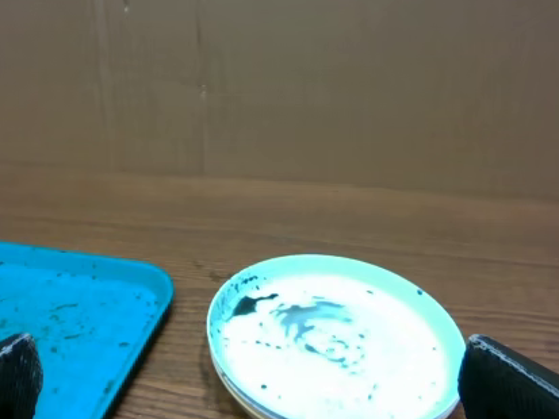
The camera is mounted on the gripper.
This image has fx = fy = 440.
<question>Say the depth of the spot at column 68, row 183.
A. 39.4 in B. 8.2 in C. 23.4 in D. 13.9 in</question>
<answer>C</answer>
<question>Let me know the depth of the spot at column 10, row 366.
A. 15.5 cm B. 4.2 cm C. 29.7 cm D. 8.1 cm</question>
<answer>D</answer>
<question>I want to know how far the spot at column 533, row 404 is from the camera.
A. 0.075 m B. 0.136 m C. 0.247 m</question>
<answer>A</answer>
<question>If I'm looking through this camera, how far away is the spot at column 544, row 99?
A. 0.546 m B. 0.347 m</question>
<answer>A</answer>
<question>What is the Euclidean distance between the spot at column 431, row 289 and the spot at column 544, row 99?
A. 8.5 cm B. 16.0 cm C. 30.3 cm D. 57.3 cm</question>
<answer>C</answer>
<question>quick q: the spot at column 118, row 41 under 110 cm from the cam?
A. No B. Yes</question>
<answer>B</answer>
